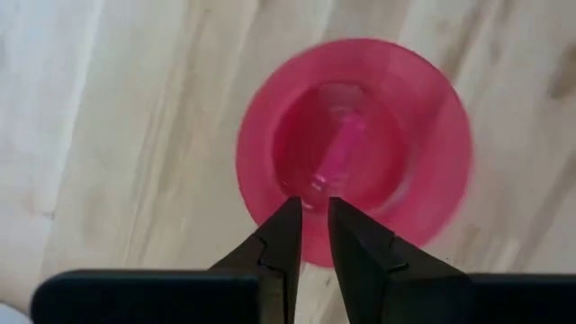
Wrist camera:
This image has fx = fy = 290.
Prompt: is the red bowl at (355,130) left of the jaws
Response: No.

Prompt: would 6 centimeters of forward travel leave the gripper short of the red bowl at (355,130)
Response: Yes.

